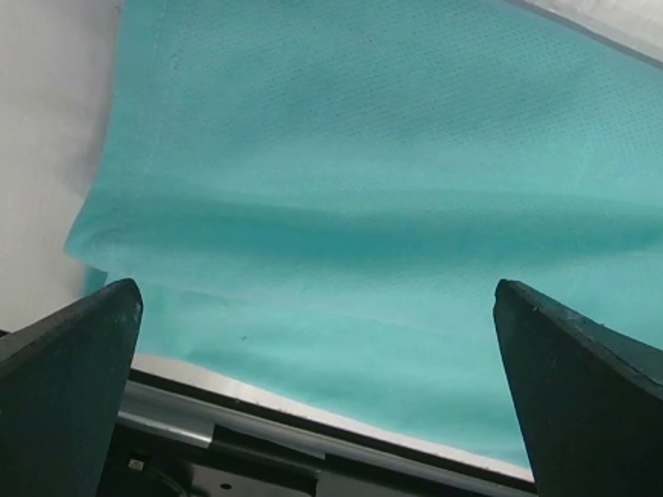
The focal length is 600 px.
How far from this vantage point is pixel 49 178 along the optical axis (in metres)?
0.214

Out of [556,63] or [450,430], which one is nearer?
[556,63]

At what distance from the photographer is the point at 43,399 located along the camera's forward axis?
3.90 inches

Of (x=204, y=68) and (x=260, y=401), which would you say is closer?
(x=204, y=68)

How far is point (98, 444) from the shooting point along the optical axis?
124 millimetres

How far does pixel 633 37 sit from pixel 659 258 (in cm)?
8.3

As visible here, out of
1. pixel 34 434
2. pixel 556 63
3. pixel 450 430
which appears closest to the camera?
pixel 34 434

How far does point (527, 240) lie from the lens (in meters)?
0.211

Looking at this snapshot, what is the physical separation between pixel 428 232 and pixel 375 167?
0.032 m

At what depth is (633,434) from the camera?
8.5 centimetres

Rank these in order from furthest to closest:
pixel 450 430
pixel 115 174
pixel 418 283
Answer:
pixel 450 430
pixel 418 283
pixel 115 174

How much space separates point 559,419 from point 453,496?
258mm

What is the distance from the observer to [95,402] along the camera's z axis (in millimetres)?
122

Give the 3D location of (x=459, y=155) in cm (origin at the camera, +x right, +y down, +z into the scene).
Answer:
(4.0, -2.9, 19.0)

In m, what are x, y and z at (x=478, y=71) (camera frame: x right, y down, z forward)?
(0.042, -0.051, 0.171)

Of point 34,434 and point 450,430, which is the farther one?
point 450,430

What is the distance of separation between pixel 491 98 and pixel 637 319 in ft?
0.389

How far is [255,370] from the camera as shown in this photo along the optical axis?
0.890ft

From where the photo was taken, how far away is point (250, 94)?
176 mm

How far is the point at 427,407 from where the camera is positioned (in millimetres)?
282

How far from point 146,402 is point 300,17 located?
0.730 feet

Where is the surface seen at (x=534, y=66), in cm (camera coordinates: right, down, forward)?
(5.8, -5.2, 16.9)

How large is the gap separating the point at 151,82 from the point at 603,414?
5.67 inches
